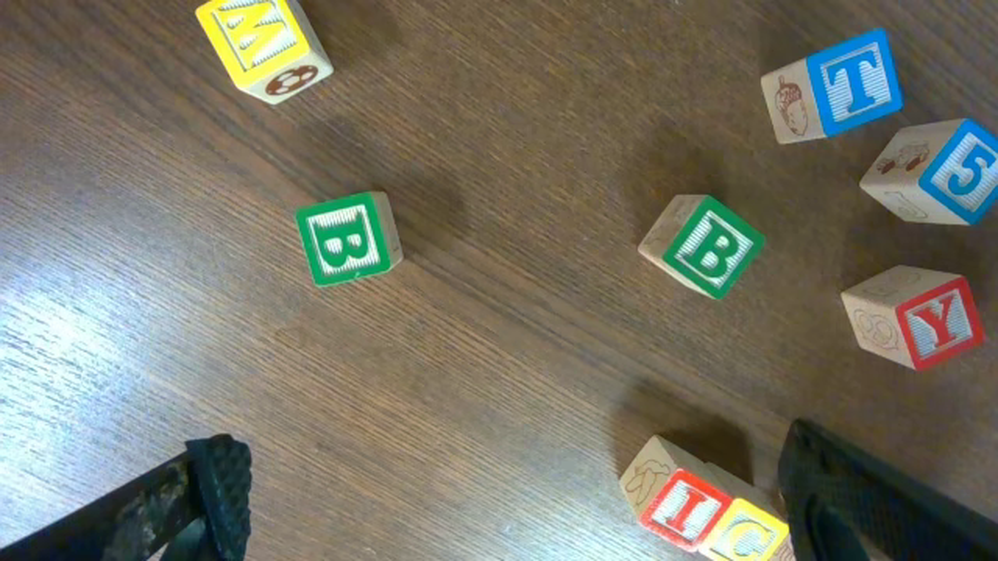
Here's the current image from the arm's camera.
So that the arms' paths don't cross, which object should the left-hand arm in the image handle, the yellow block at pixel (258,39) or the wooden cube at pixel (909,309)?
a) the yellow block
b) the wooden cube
a
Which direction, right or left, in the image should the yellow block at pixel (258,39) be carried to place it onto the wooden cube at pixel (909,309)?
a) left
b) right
b
